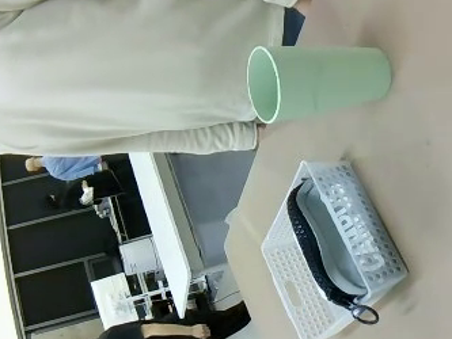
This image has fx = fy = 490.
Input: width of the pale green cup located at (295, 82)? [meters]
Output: 0.069 meters
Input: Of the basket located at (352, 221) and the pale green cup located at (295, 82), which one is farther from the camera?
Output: The basket
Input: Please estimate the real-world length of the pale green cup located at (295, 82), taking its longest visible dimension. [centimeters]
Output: 15.9 centimeters
